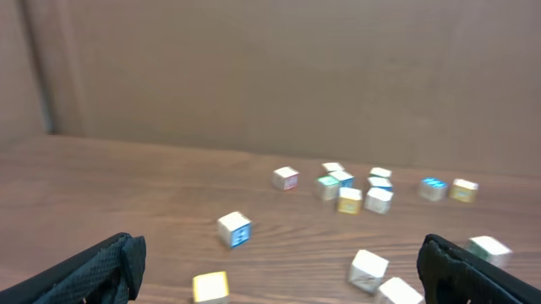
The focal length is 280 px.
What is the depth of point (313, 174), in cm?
56.6
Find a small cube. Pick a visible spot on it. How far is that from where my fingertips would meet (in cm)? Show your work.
Where the fingertips would meet: at (268, 249), depth ≈ 9.5 cm
Small cube: at (211, 288), depth ≈ 26.7 cm
Forward = object depth - fingertip depth = 26.7 - 9.5 = 17.2 cm
Right of the fingertips ≈ -5.7 cm
Down from the fingertips ≈ 9.9 cm
Straight-line distance = sqrt(forward^2 + right^2 + down^2) = sqrt(17.2^2 + (-5.7)^2 + 9.9^2) = 20.6 cm
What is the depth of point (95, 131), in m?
0.693
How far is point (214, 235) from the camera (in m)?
0.381
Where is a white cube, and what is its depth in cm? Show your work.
Location: (393, 287)
Edges: (377, 290), (416, 290)
Span in pixels = 416 - 377 = 39 px
True span ≈ 4.0 cm
Depth = focal length * true span / span in pixels = 280 * 4.0 / 39 = 28.7 cm
